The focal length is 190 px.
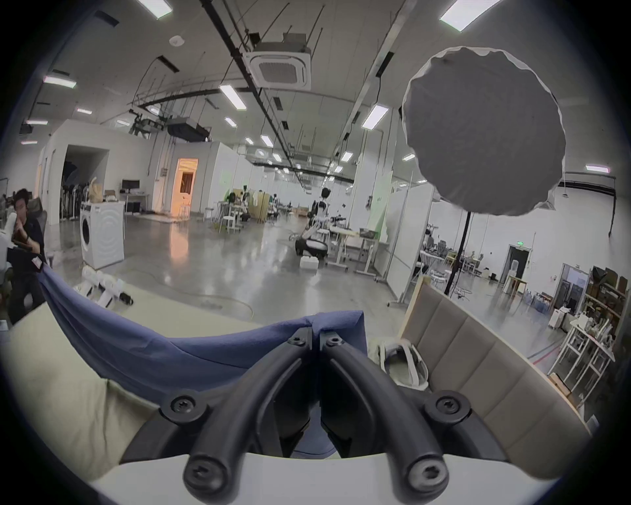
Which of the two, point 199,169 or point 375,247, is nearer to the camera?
point 375,247

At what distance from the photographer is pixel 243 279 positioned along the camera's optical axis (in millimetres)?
2459

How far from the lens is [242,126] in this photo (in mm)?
6022

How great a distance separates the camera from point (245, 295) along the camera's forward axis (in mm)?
2041

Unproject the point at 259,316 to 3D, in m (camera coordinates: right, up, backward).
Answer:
(-0.545, -0.614, -1.703)

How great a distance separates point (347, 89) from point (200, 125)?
5411 mm

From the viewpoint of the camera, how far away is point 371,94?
3.845 meters

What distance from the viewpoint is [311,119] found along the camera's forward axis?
593.0 cm

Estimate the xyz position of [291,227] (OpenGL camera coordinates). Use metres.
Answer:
(-0.874, 0.900, -6.596)

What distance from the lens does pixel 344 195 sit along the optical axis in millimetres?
6967

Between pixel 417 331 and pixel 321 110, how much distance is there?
7.124 metres

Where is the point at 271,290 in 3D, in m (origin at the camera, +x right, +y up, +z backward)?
(-0.557, -0.484, -2.320)

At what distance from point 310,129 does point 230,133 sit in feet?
10.851

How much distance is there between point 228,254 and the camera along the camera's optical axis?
130.27 inches

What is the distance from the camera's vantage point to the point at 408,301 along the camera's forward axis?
264.2 cm

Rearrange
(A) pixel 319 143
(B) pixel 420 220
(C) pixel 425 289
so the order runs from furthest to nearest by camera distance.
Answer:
(A) pixel 319 143 → (B) pixel 420 220 → (C) pixel 425 289

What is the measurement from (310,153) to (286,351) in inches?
337.42

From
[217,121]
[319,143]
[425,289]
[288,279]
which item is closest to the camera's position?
[425,289]

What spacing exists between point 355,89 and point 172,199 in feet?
24.190

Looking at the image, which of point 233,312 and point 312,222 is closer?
point 233,312

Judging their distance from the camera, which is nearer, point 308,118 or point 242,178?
point 308,118

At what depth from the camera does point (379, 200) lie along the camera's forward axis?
12.622ft

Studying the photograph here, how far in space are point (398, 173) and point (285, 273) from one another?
5448mm
